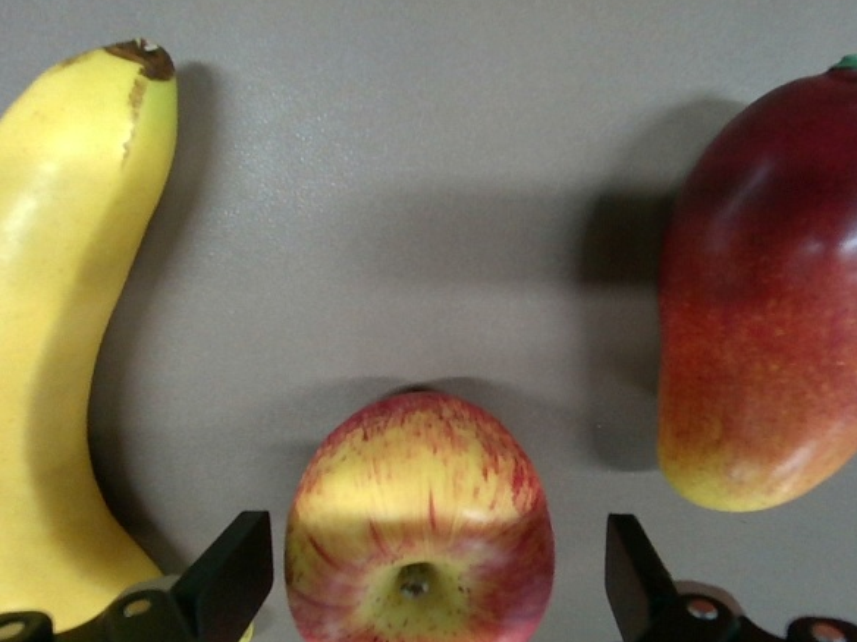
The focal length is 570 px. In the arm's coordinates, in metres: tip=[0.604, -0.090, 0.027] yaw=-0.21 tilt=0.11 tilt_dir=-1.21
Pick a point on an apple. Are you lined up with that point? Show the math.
Apple: at (418, 547)
Spot straight below the gripper: (438, 545)
Gap right in the picture ≈ -0.004 m
Gap up in the picture ≈ 0.019 m
Picture right, in the arm's axes = (cos(yaw), sin(yaw)) = (cos(-0.21), sin(-0.21)) = (0.978, -0.208)
Picture up, in the arm's axes = (-sin(yaw), cos(yaw)) = (0.208, 0.978)
Move = gap right * picture right + gap up * picture up = -0.004 * (0.978, -0.208) + 0.019 * (0.208, 0.978) = (0.000, 0.019) m
New position = tip + move = (0.604, -0.090) + (0.000, 0.019) = (0.604, -0.071) m
Length of the move = sqrt(0.000^2 + 0.019^2) = 0.019 m
Lined up (within 0.02 m)? 0.019 < 0.02, so yes
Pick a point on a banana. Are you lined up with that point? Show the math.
Banana: at (90, 132)
Spot straight below the gripper: (438, 545)
Gap right in the picture ≈ -0.082 m
Gap up in the picture ≈ 0.114 m
Picture right, in the arm's axes = (cos(yaw), sin(yaw)) = (cos(-0.21), sin(-0.21)) = (0.978, -0.208)
Picture up, in the arm's axes = (-sin(yaw), cos(yaw)) = (0.208, 0.978)
Move = gap right * picture right + gap up * picture up = -0.082 * (0.978, -0.208) + 0.114 * (0.208, 0.978) = (-0.056, 0.129) m
New position = tip + move = (0.604, -0.090) + (-0.056, 0.129) = (0.548, 0.039) m
Length of the move = sqrt((-0.056)^2 + 0.129^2) = 0.141 m
Lined up (within 0.02 m)? 0.141 >= 0.02, so no
